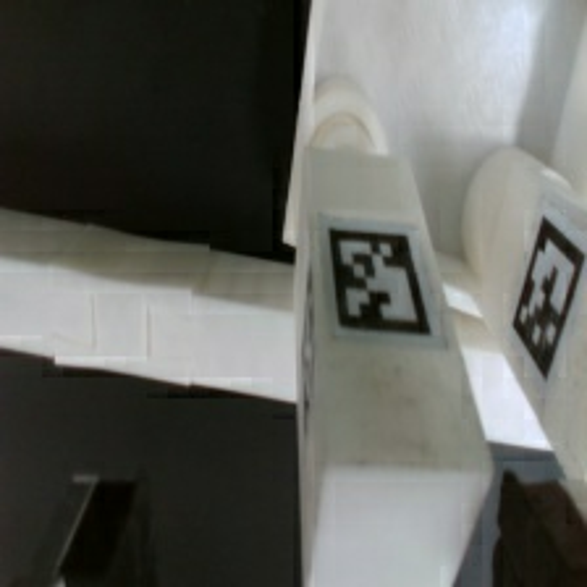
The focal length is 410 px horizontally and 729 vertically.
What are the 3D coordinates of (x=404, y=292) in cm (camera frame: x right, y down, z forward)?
(2.4, 0.0, 9.2)

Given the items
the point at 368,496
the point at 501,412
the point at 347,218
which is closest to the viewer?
the point at 368,496

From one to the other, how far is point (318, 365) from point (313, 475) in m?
0.012

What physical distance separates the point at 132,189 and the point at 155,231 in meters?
0.013

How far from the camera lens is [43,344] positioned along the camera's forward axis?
0.149 metres

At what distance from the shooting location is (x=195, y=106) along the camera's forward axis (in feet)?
0.531

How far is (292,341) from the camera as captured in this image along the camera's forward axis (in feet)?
0.486

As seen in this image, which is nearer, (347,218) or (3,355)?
(347,218)

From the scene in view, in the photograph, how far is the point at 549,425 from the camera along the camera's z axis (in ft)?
0.325

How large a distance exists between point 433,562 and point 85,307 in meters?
0.123

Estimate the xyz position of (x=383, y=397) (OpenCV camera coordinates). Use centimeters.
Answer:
(1.6, 1.1, 7.7)

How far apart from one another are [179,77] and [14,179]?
74 mm

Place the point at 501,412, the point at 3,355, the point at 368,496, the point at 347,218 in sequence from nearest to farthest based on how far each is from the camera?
the point at 368,496
the point at 347,218
the point at 501,412
the point at 3,355

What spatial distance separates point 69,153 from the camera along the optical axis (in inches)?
6.56

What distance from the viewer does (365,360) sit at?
0.081 m

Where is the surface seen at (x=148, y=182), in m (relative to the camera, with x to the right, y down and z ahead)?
(-0.061, -0.024, 0.168)

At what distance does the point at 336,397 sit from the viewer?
0.249 ft

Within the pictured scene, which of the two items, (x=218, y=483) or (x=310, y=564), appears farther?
(x=218, y=483)

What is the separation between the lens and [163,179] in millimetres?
168

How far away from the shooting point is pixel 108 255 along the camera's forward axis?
0.513 ft

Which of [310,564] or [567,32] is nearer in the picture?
[310,564]

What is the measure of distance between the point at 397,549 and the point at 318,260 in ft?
0.124

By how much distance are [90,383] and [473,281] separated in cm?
16.3
